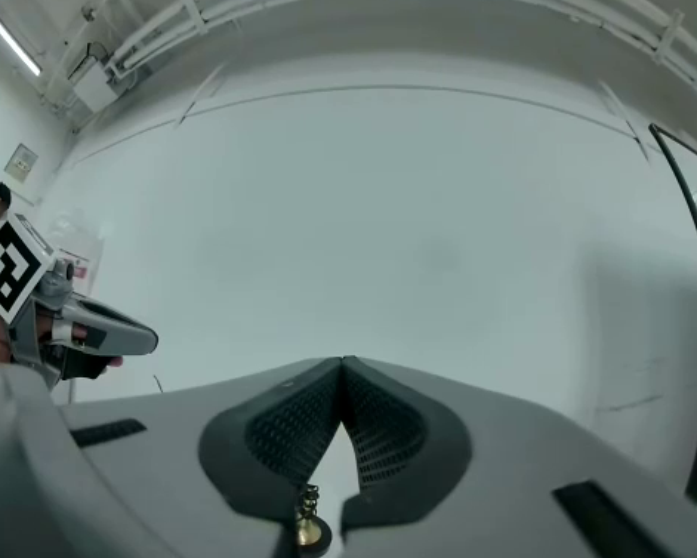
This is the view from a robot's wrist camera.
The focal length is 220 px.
Query: What's the depth of point 493,139 in this frame?
Result: 602 millimetres
Query: From where this photo was taken, how far away is point 469,376?
Result: 451 millimetres
Query: Which one's further back, point 172,175 or point 238,350?
Result: Point 172,175
Query: How far is point 378,80 from me, looking through this camera?
Result: 788 millimetres
